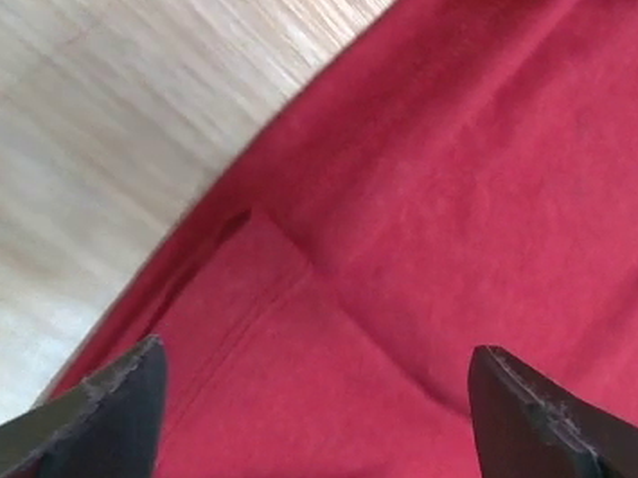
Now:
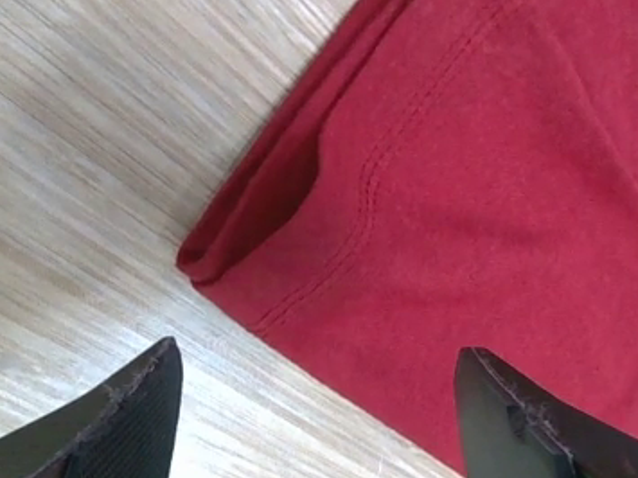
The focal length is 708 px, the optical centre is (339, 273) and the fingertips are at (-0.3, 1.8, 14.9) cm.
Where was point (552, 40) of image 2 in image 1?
[341, 317]
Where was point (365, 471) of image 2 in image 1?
out of view
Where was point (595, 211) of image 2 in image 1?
[423, 441]
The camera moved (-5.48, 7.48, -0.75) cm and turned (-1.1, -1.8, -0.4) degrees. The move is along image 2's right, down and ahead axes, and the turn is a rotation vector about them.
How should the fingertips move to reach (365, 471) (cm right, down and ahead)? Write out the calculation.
Same point in image 1: out of view, so can't triangulate
Depth by eye ≈ 22.4 cm
Right of the camera = (x − centre x) × depth / focal length = (365 − 339) × 22.4 / 708 = 0.8 cm
Down from the camera = (y − centre y) × depth / focal length = (471 − 273) × 22.4 / 708 = 6.3 cm
Offset = (right, down, depth) − fingertips = (0.8, 6.3, 22.4) − (-0.3, 1.8, 14.9) = (1.1, 4.5, 7.5) cm
Between the fingers? no
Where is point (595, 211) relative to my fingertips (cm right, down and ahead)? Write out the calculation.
Same point in image 1: (423, 441)
Lens distortion: small
Corrected for the turn = (423, 441) rotated by (1.1, 1.8, 0.4) degrees = (444, 428)
Parallax in y = 428 − 211 = 217 px
Pixels from centre = 428 − 273 = 155 px
Depth = (focal length × move down − pixels from centre × move ahead) / parallax = (708 × 7.48 − 155 × (-0.75)) / 217 = (5295.84 − (-116.25)) / 217 = 5412.09 / 217 = 24.9 cm
Right of the camera = (x − centre x) × depth / focal length = (595 − 339) × 24.9 / 708 = 9.0 cm
Down from the camera = (y − centre y) × depth / focal length = (211 − 273) × 24.9 / 708 = -2.2 cm
Offset = (right, down, depth) − fingertips = (9.0, -2.2, 24.9) − (-0.3, 1.8, 14.9) = (9.3, -4.0, 10.0) cm
Between the fingers? no
